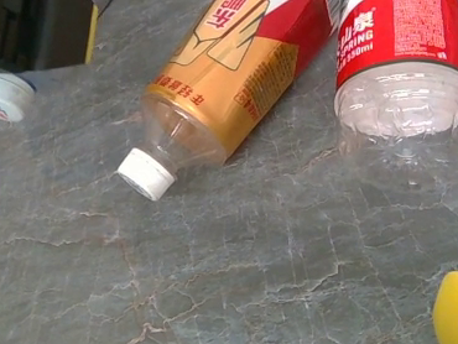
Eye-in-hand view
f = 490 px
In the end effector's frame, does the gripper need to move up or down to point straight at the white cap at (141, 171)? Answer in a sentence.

It's down in the gripper's frame.

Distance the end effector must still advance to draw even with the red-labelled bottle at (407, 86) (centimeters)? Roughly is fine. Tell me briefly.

The red-labelled bottle at (407, 86): 13 cm.

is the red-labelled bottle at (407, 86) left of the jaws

nope

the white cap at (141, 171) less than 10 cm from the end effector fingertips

nope

